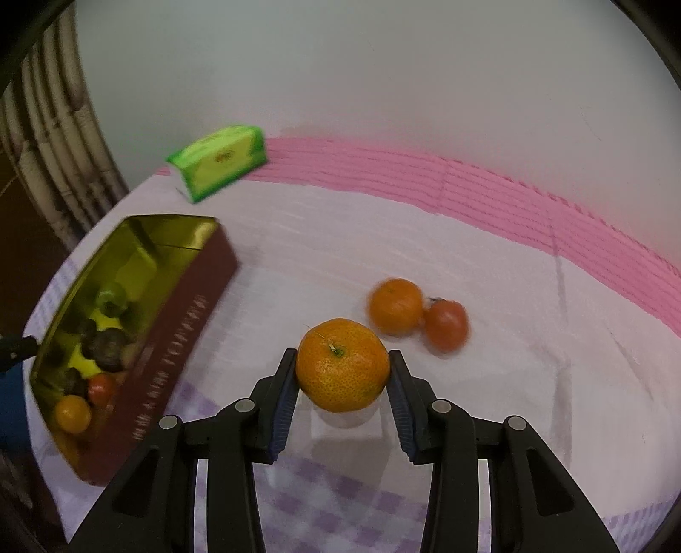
How far away does the tomato seen at <446, 326> sit from the point where this was shot? Give it in cm. Answer in a sentence.
=> From where the picture was taken, the tomato seen at <446, 326> is about 15.2 cm away.
What's the depth to the tin seen at <170, 315>? Give it in cm. Answer in a sentence.
=> The camera sees the tin seen at <170, 315> at a depth of 15.2 cm.
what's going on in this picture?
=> a black gripper is holding an orange citrus fruit above a table covered with a pink, white and purple cloth, with more produce on the table and in a tin on the left, and a green and yellow box at the back.
Find the distance between the mandarin seen at <343, 365> and the camera. Give it in cm. Answer in a sentence.
=> The distance from the camera to the mandarin seen at <343, 365> is 9.6 cm.
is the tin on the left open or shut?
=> it's open, with its contents showing.
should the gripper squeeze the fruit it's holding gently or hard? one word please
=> gently
